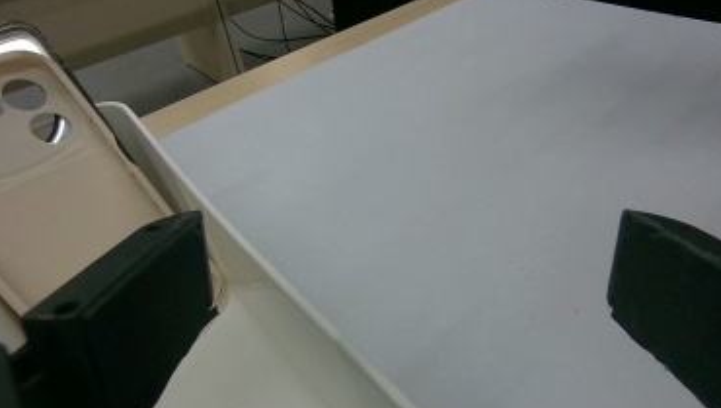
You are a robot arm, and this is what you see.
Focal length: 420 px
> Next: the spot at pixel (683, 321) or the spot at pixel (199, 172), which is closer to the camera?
The spot at pixel (683, 321).
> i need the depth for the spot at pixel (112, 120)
About 25.1 cm.
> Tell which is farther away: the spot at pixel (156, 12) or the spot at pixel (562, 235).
The spot at pixel (156, 12).
